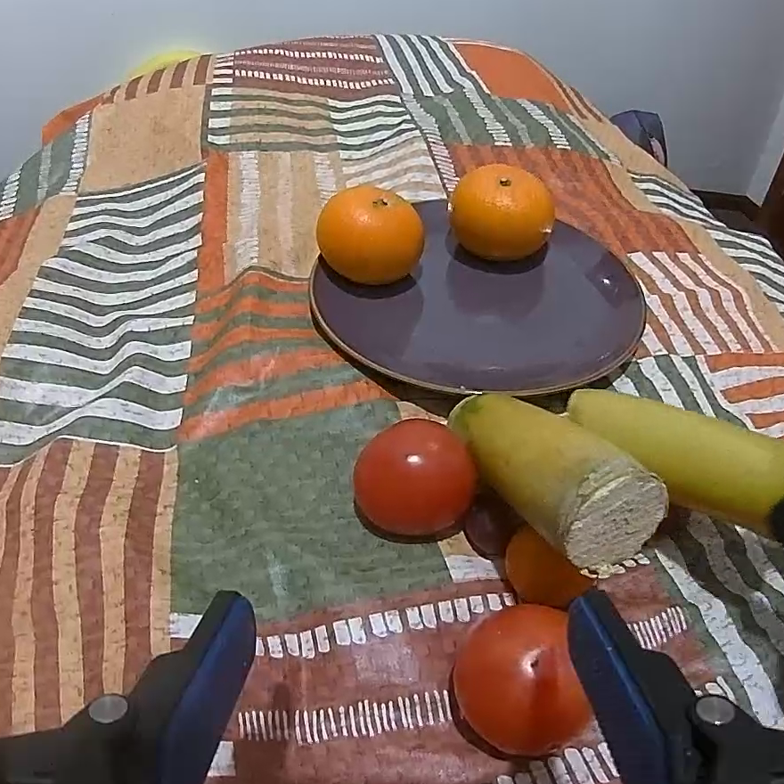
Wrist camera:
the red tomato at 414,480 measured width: 1.8 inches
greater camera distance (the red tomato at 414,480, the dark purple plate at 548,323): the dark purple plate
